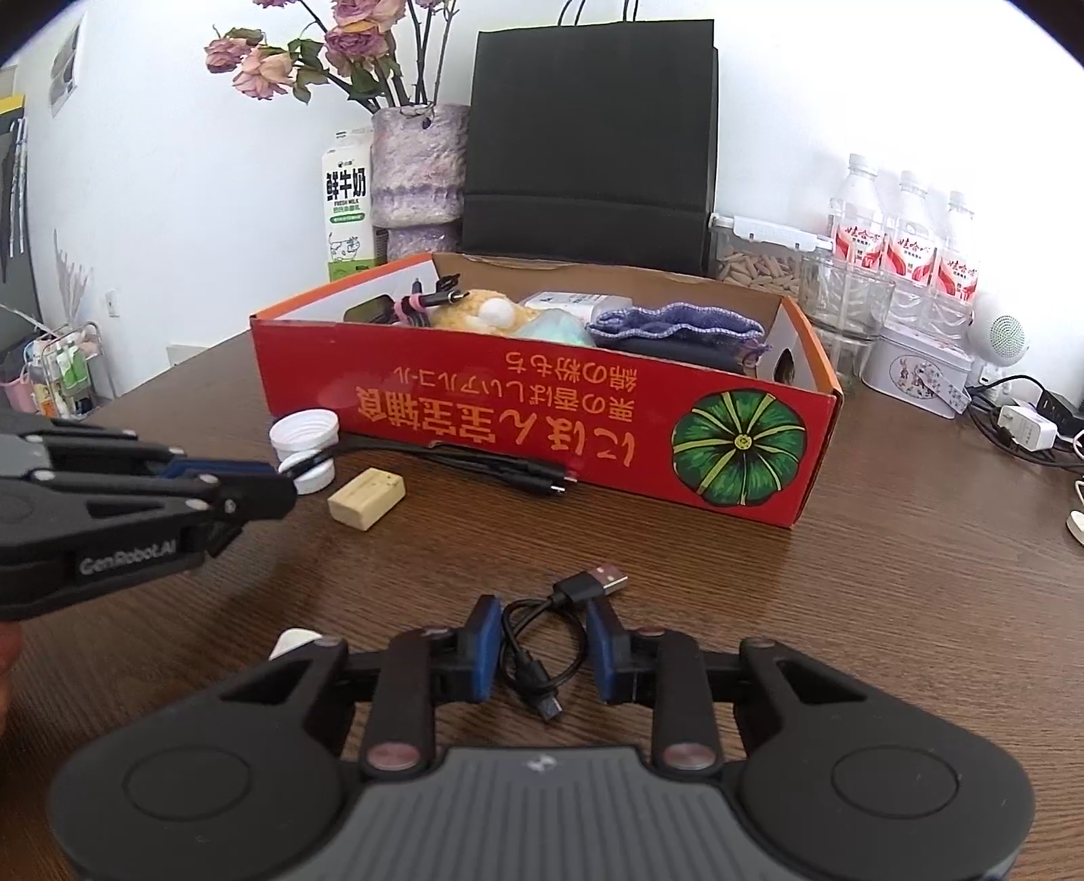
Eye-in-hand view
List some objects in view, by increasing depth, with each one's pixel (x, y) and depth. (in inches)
- white plastic cap: [290, 639]; 5.8 in
- red cardboard box: [751, 447]; 8.0 in
- beige wooden block: [366, 498]; 8.3 in
- white plastic cap: [320, 477]; 9.1 in
- blue folded cloth: [728, 329]; 9.2 in
- white plastic cap: [311, 429]; 10.0 in
- clear plastic bottle: [912, 244]; 14.2 in
- clear plastic bottle: [858, 225]; 14.7 in
- black paper bag: [593, 144]; 15.5 in
- white milk carton: [347, 167]; 19.6 in

